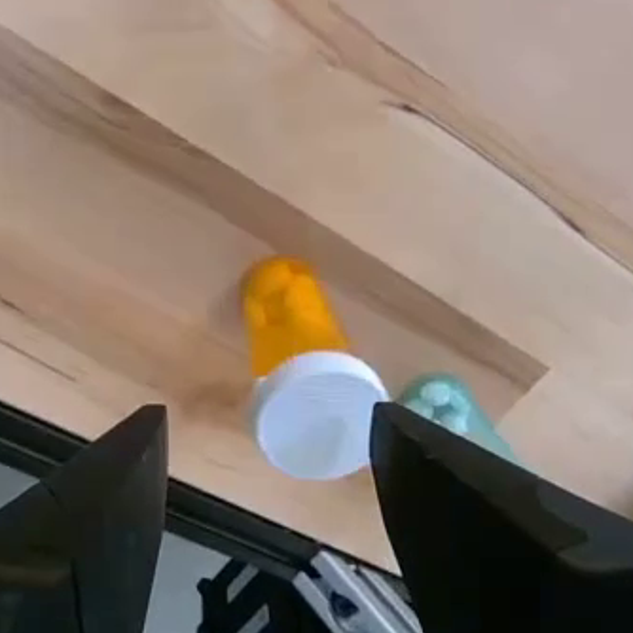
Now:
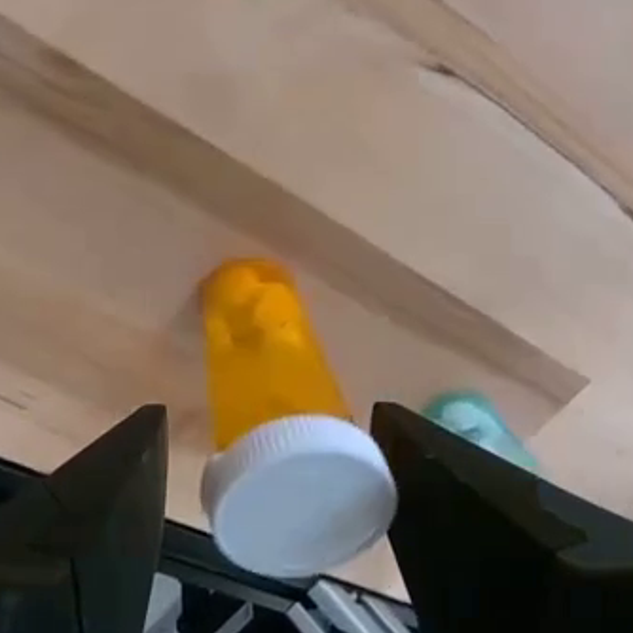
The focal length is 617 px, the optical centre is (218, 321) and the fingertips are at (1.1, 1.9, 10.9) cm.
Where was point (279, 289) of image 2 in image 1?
[305, 279]
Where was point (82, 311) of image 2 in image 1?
[130, 299]
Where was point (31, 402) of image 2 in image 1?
[82, 376]
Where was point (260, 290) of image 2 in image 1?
[291, 280]
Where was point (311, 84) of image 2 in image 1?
[306, 120]
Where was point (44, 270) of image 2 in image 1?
[100, 264]
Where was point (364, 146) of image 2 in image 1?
[350, 169]
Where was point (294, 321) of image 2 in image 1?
[316, 304]
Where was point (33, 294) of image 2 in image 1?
[90, 284]
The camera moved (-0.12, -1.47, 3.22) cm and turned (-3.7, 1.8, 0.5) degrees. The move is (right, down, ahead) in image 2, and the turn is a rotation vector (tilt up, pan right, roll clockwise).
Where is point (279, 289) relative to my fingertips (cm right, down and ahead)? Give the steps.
Match in image 1: (305, 279)
Lens distortion: small
With the camera's turn undone = (305, 279) rotated by (3.7, -1.8, -0.5) degrees = (285, 238)
Disparity in y = 238 - 289 = -51 px
Pixels from centre = 238 - 321 = -83 px
Depth = (focal length · move down - pixels from centre · move ahead) / disparity = (617 · (-1.47) - (-83) · 3.22) / (-51) = (-906.99 - (-267.26)) / (-51) = -639.73 / (-51) = 12.5 cm
Right of the camera = (x - centre x) · depth / focal length = (279 - 218) · 12.5 / 617 = 1.2 cm
Down from the camera = (y - centre y) · depth / focal length = (289 - 321) · 12.5 / 617 = -0.6 cm
From the fingertips = (right, down, depth) - fingertips = (1.2, -0.6, 12.5) - (1.1, 1.9, 10.9) = (0.1, -2.5, 1.6) cm
Would closing now pinch that exact spot? no
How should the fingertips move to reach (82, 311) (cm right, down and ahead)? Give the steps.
Match in image 1: (130, 299)
Lens distortion: small
With the camera's turn undone = (130, 299) rotated by (3.7, -1.8, -0.5) degrees = (109, 260)
Disparity in y = 260 - 311 = -51 px
Pixels from centre = 260 - 321 = -61 px
Depth = (focal length · move down - pixels from centre · move ahead) / disparity = (617 · (-1.47) - (-61) · 3.22) / (-51) = (-906.99 - (-196.42)) / (-51) = -710.57 / (-51) = 13.9 cm
Right of the camera = (x - centre x) · depth / focal length = (82 - 218) · 13.9 / 617 = -3.1 cm
Down from the camera = (y - centre y) · depth / focal length = (311 - 321) · 13.9 / 617 = -0.2 cm
From the fingertips = (right, down, depth) - fingertips = (-3.1, -0.2, 13.9) - (1.1, 1.9, 10.9) = (-4.2, -2.1, 3.0) cm
Would closing now pinch that exact spot? no
